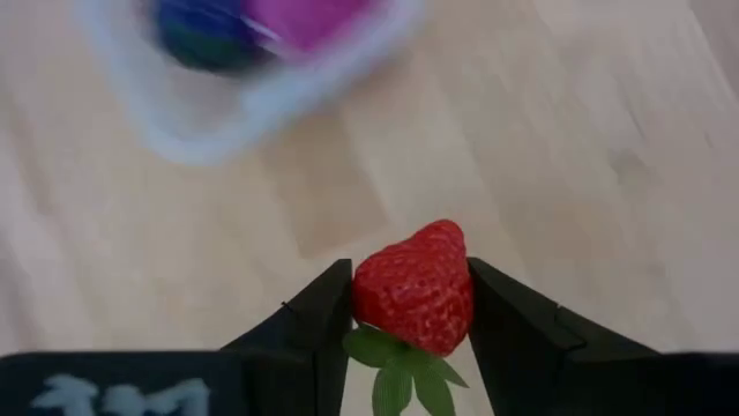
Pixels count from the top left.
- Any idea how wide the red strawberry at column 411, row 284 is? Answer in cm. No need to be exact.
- Approx. 3 centimeters
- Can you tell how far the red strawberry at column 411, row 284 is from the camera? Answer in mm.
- Approx. 85 millimeters
